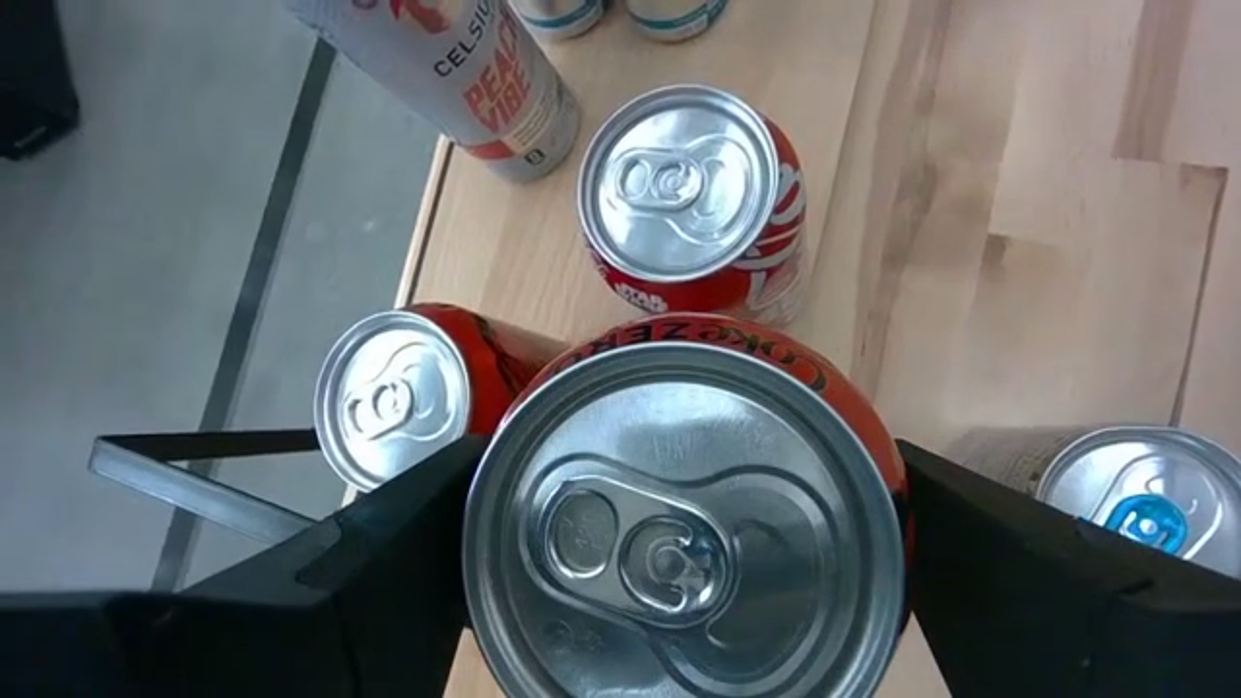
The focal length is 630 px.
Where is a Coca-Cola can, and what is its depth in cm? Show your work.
Pixel: (691, 190)
Edges: (578, 198), (802, 208)
Size in pixels = √((802 - 578)² + (208 - 198)²) = 224 px
Physical size ≈ 6.1 cm
Distance from the camera = focal length · physical size / size in pixels = 630 · 6.1 / 224 = 17.2 cm
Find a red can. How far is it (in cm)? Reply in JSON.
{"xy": [429, 367], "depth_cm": 18.2}
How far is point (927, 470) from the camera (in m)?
0.090
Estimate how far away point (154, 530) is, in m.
1.529
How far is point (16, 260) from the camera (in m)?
1.786
